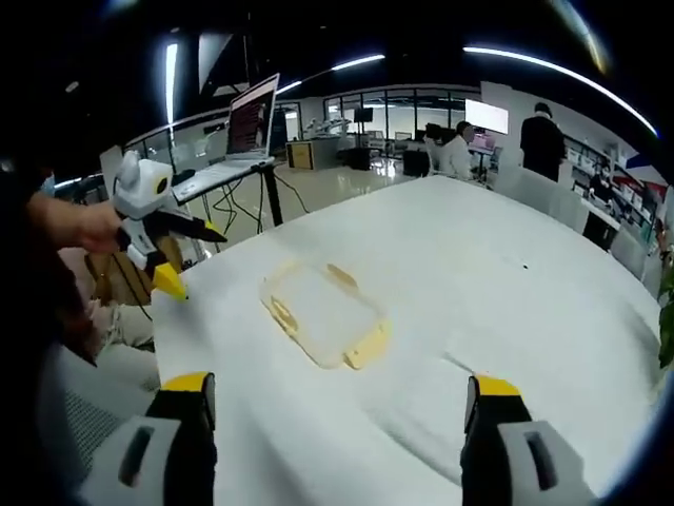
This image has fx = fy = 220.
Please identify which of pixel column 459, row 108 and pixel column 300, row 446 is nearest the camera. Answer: Should be pixel column 300, row 446.
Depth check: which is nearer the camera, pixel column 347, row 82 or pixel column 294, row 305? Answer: pixel column 294, row 305
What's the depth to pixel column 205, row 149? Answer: 4.20 meters.
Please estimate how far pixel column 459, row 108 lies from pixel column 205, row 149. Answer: ~6.10 meters
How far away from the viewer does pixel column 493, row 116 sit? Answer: The depth is 1.69 meters.
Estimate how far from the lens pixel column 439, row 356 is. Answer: It's roughly 0.22 meters from the lens.
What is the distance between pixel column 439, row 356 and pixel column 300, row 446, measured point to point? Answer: Close to 0.17 meters.
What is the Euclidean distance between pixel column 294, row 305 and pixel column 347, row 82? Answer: It comes to 6.12 meters.
